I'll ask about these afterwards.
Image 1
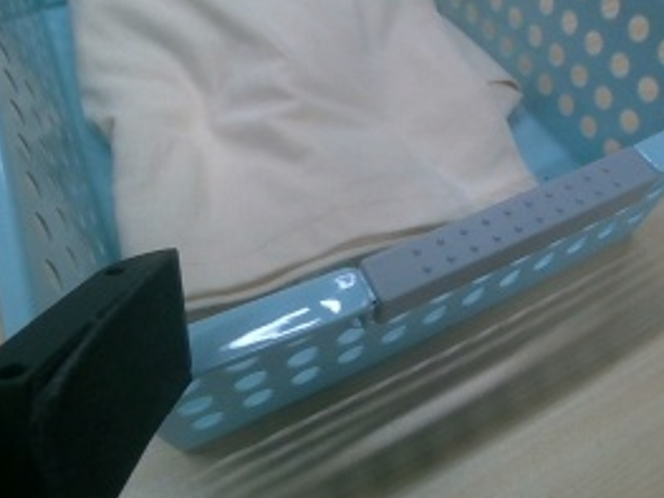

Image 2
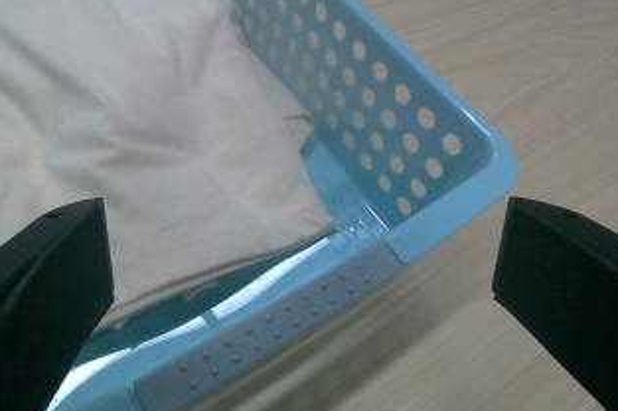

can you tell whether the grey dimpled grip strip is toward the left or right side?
left
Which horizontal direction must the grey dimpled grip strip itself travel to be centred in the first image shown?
left
